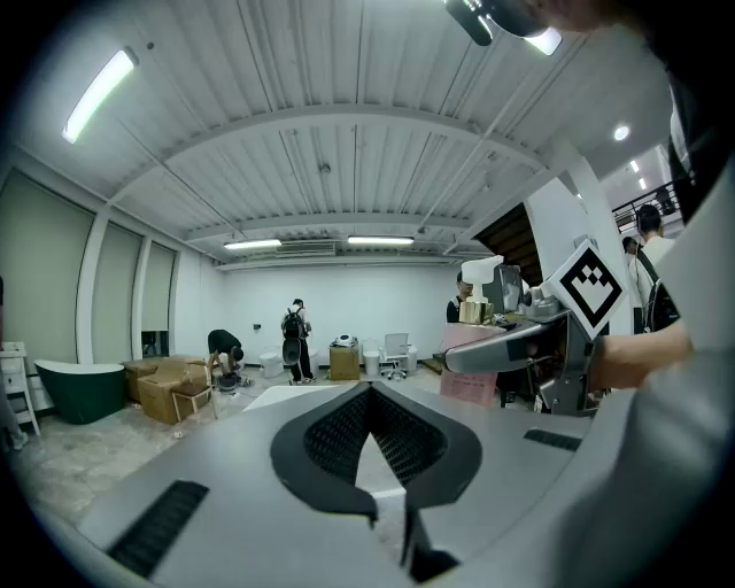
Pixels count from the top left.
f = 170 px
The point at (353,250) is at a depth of 14 ft.
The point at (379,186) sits 7 ft from the camera.
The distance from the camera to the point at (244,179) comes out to 6 ft.
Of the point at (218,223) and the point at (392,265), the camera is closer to the point at (218,223).
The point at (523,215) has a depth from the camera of 8 ft.
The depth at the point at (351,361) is 11 ft.
